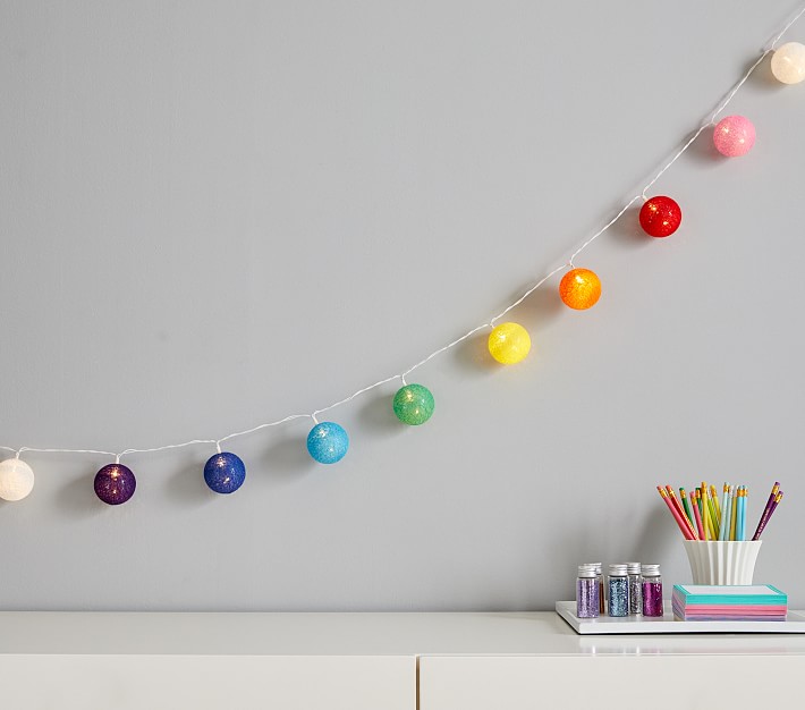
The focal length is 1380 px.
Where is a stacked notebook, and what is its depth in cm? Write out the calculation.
Position in the image: (729, 602)
Edges: (671, 601), (787, 603)
Size in pixels = √((787 − 671)² + (603 − 601)²) = 116 px
Actual size ≈ 16.0 cm
Distance = focal length × actual size ÷ size in pixels = 1380 × 16.0 ÷ 116 = 190.3 cm
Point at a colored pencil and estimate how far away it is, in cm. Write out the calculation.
Position in the image: (767, 510)
Edges: (755, 539), (778, 481)
Size in pixels = √((778 − 755)² + (539 − 481)²) = 62 px
Actual size ≈ 9.0 cm
Distance = focal length × actual size ÷ size in pixels = 1380 × 9.0 ÷ 62 = 200.3 cm
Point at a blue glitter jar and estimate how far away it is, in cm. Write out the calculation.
Position in the image: (618, 590)
Edges: (618, 565), (619, 615)
Size in pixels = √((619 − 618)² + (615 − 565)²) = 50 px
Actual size ≈ 7.0 cm
Distance = focal length × actual size ÷ size in pixels = 1380 × 7.0 ÷ 50 = 193.2 cm
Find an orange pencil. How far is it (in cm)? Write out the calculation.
Position in the image: (675, 513)
Edges: (658, 485), (691, 539)
Size in pixels = √((691 − 658)² + (539 − 485)²) = 63 px
Actual size ≈ 9.1 cm
Distance = focal length × actual size ÷ size in pixels = 1380 × 9.1 ÷ 63 = 199.3 cm
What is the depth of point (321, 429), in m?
2.082
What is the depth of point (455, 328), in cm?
215.1
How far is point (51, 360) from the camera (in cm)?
214.9
